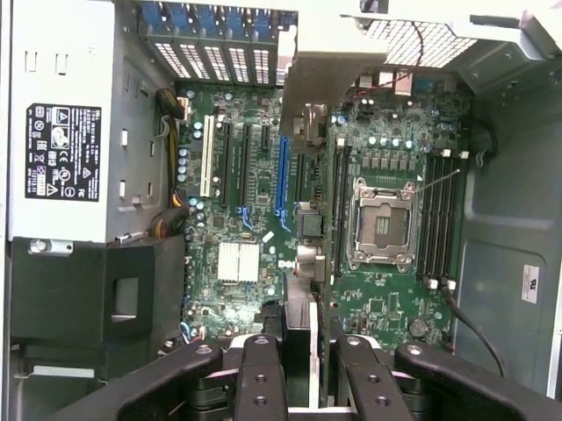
**The point at (124, 194) is how far from the camera?**
26.6 centimeters

**What distance is the point at (407, 123) from the camera at?**
38.3 centimeters

**For this image, determine the depth of the point at (248, 197).**
38.2 centimeters

**Say how much deeper the point at (546, 224) sits than the point at (105, 96).**
4.0 centimeters

**What distance is the point at (208, 38) from the camera at?**
26.8 centimeters

**In this image, is the point at (146, 159) over 70 centimeters away from the camera? Return a boolean.**
false

